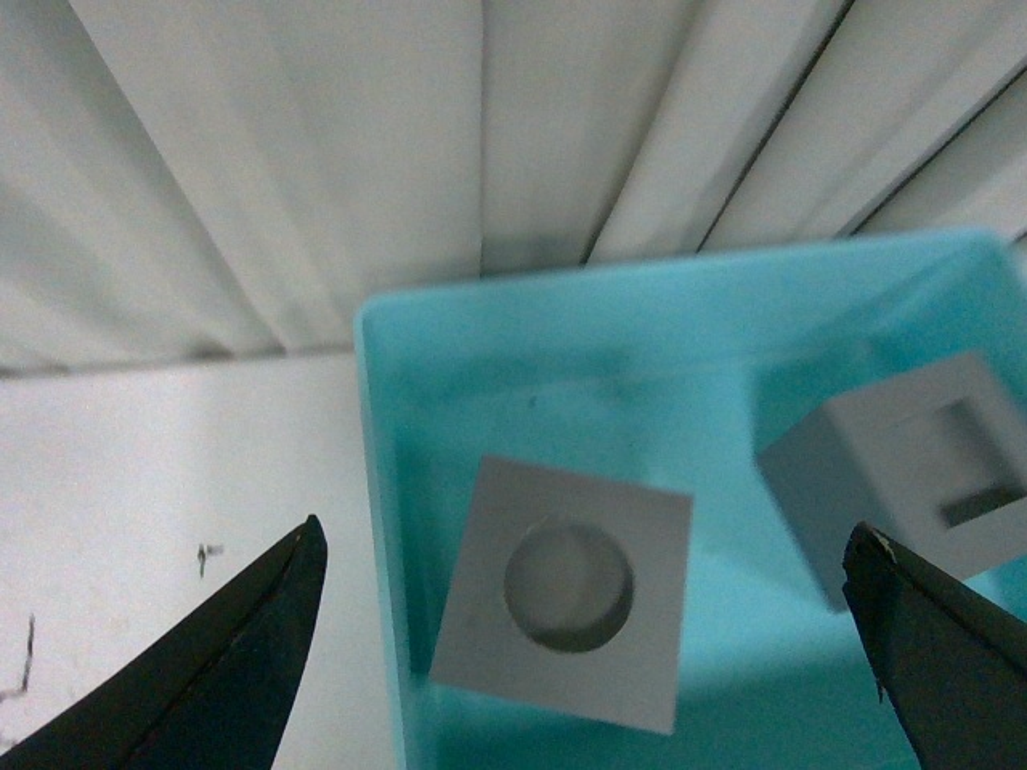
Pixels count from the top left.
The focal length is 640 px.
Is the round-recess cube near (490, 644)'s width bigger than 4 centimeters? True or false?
true

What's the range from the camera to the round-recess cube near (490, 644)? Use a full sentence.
Along the camera's viewing axis, the round-recess cube near (490, 644) is 23.4 centimeters out.

